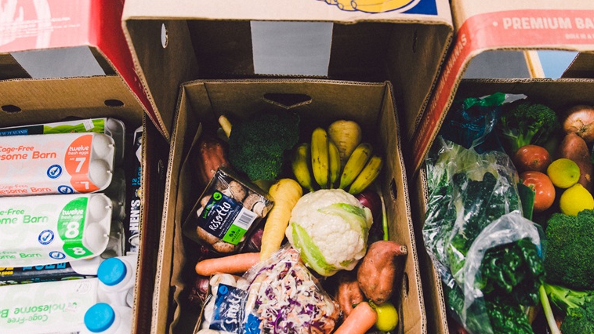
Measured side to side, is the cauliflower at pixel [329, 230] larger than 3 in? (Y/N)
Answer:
Y.
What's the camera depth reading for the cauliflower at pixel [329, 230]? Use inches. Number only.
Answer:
31.4
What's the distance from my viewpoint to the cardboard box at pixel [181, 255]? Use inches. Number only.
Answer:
34.2
